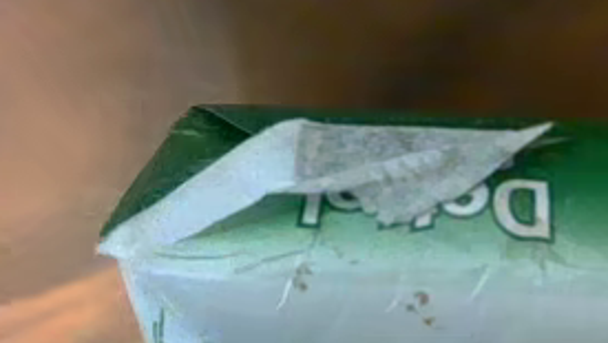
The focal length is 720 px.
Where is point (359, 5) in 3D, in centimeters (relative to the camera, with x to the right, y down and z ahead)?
(0.7, -1.9, 8.1)

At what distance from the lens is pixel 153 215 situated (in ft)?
0.211

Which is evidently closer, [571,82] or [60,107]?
[571,82]

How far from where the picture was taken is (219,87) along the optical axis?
0.093 m

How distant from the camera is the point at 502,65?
0.079 meters

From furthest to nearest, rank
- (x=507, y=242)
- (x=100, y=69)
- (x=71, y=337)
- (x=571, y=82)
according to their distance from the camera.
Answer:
(x=71, y=337), (x=100, y=69), (x=571, y=82), (x=507, y=242)

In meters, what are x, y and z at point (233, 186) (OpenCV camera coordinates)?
(-0.006, 0.001, 0.064)

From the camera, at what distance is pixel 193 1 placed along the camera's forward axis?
0.290ft

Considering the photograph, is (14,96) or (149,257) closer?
(149,257)

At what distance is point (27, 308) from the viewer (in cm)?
12.9

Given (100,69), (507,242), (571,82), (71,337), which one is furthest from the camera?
(71,337)

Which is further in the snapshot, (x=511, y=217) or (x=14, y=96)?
(x=14, y=96)

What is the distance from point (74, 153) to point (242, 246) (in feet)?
0.183

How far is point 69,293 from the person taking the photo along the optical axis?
12.3cm

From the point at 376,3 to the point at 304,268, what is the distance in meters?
0.036

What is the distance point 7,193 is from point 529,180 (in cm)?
8.5

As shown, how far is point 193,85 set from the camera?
9.4 cm

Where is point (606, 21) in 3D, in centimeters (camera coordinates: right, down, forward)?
(3.2, -1.6, 7.2)

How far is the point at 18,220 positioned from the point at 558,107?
0.083 m

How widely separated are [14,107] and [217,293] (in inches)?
2.35

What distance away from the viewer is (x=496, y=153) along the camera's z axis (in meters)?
0.062

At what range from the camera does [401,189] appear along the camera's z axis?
0.196ft
